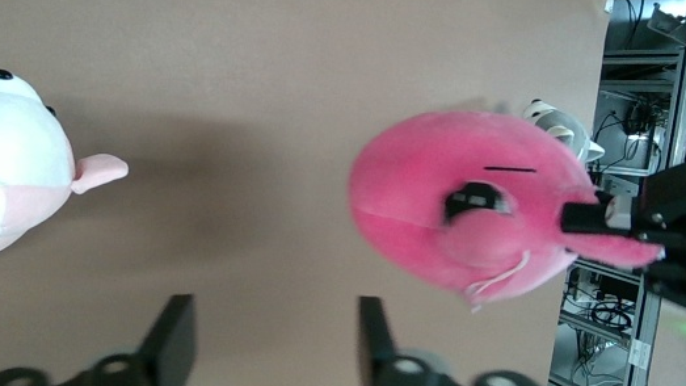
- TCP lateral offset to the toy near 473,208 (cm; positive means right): 12.3
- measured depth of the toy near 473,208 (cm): 34.6
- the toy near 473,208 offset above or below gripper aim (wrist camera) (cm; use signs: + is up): 0.6
